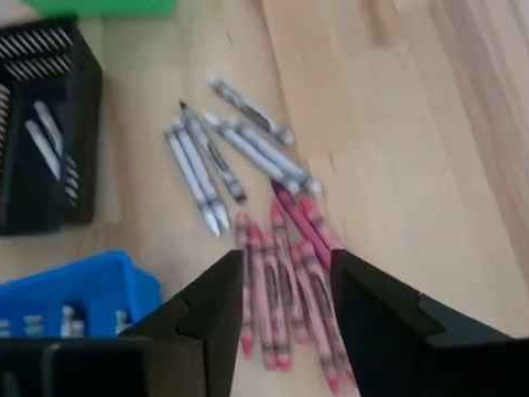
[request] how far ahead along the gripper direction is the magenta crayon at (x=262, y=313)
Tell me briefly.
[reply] That'd be 8.9 cm.
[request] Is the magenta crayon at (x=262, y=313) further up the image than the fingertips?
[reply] No.
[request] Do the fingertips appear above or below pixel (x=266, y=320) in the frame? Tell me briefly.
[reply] In the frame, the fingertips are above pixel (x=266, y=320).
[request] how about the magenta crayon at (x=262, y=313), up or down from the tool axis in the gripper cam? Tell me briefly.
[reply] Down, in the image.
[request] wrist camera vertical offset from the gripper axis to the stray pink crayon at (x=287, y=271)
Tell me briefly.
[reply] A correction of 6.6 cm down.
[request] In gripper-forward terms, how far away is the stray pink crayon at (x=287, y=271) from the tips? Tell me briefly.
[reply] The stray pink crayon at (x=287, y=271) is 10.1 cm ahead.
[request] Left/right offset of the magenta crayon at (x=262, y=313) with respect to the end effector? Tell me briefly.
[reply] 0.7 cm to the left.
